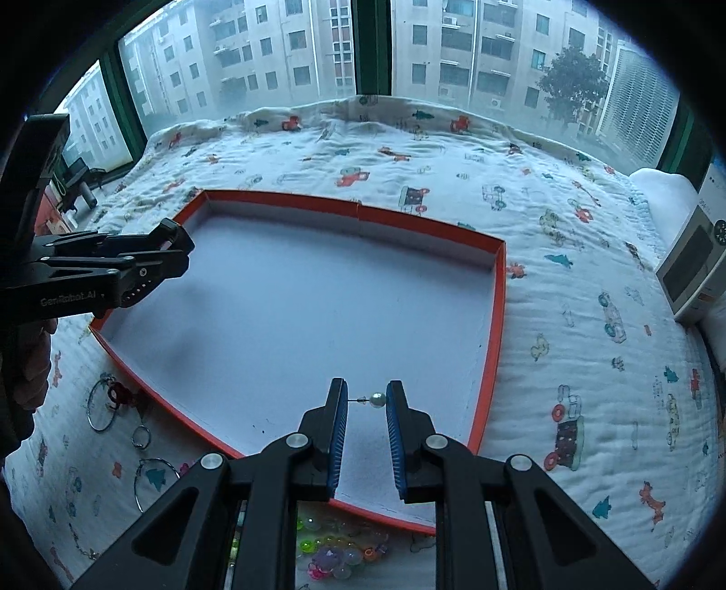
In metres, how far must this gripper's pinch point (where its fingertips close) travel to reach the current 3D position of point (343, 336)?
0.05

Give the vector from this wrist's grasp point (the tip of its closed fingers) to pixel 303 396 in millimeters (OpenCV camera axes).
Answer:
(-36, 12, 25)

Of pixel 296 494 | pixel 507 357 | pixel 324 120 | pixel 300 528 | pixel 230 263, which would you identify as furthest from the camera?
pixel 324 120

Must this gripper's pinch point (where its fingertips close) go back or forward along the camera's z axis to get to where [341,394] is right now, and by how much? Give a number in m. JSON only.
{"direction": "back", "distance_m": 0.026}

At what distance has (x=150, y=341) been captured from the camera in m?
0.18

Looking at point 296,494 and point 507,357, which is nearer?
point 296,494

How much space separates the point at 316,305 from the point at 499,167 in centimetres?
29.4

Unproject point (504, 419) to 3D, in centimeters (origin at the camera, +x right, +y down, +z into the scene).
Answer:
(8.2, 6.2, 14.1)

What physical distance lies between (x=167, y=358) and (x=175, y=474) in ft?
0.28

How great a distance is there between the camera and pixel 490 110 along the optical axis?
337 millimetres

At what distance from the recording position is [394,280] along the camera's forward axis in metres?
0.20

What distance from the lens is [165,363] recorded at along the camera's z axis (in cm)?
16.8

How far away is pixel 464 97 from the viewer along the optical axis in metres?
0.33

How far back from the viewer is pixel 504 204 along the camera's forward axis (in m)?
0.25

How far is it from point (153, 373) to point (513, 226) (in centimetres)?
33.8

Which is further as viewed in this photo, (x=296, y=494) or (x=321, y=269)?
(x=321, y=269)

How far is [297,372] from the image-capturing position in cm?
16.3

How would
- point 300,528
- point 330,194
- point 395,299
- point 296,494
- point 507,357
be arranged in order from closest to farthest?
point 296,494 → point 300,528 → point 507,357 → point 395,299 → point 330,194

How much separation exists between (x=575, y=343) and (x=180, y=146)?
0.69m

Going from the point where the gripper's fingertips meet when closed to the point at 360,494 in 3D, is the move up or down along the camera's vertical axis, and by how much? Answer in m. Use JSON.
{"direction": "down", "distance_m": 0.057}

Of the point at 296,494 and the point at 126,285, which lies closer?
the point at 296,494

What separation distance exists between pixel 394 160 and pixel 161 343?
31.2 centimetres

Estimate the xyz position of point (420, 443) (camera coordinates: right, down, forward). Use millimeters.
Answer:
(16, 38, 74)

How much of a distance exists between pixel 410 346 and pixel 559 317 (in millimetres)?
122

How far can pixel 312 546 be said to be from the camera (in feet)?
0.35

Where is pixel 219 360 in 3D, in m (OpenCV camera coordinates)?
(-0.098, 0.031, 0.169)

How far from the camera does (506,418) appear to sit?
14.1 cm
